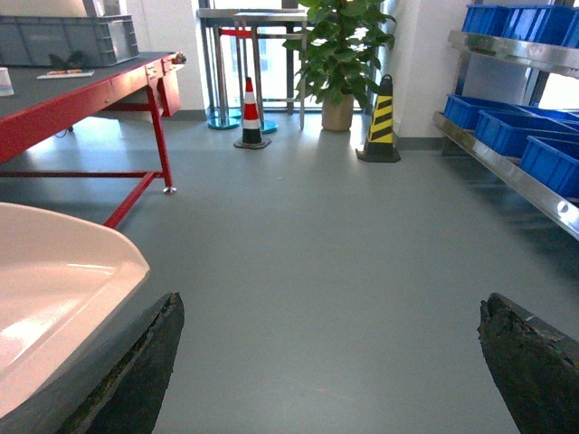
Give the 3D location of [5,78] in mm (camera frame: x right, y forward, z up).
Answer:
(-1016, 1258, 515)

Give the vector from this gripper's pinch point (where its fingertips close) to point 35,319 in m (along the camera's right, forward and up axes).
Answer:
(-0.181, 0.136, -0.040)

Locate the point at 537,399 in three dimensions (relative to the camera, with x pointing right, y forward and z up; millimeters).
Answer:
(51, 76, -37)

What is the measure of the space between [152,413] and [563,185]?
197.9cm

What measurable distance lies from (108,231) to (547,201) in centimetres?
191.2

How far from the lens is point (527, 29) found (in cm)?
188.8

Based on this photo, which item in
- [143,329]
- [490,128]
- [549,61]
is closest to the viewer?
[143,329]

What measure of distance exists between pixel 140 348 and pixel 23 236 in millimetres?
250

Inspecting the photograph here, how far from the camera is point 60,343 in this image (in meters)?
0.216

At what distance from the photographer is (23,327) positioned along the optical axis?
9.11 inches

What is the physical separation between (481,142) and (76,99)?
2.204 metres

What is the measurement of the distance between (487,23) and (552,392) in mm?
2770

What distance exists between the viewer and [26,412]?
0.200ft

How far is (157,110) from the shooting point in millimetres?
2155

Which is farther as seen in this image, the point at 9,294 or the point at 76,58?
the point at 76,58

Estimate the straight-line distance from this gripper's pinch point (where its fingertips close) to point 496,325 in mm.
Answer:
43

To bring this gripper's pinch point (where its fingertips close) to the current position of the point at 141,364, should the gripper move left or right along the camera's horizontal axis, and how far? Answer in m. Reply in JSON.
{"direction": "left", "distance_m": 0.042}

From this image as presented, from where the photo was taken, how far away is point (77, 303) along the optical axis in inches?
9.75

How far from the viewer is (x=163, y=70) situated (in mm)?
2237

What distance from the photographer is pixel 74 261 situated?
0.882 feet

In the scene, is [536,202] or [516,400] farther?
[536,202]

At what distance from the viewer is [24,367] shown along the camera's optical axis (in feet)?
0.661

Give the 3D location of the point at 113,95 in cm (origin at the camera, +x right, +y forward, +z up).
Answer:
(-81.9, 161.1, 58.3)

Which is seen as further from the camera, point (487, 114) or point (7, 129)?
point (487, 114)

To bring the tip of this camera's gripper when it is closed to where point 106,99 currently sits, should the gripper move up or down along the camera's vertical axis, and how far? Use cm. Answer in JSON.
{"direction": "up", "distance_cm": 56.7}

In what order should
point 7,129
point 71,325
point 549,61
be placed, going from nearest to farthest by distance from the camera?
1. point 71,325
2. point 7,129
3. point 549,61

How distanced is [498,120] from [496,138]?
0.353 ft
